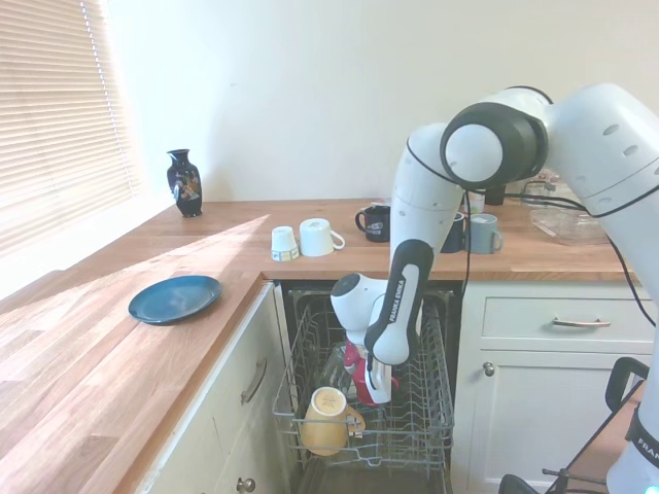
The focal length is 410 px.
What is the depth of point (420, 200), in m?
0.636
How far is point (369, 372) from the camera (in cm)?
82.0
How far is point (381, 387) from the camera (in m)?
0.828
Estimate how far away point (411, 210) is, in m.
0.651
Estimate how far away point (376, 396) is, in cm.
84.1
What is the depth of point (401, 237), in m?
0.663
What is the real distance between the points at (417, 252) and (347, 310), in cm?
22.1
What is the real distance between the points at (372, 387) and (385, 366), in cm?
7.6
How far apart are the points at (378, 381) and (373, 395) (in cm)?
3.9
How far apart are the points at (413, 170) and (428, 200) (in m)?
0.052
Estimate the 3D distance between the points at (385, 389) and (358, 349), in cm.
9.7
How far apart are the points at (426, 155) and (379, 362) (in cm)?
45.3
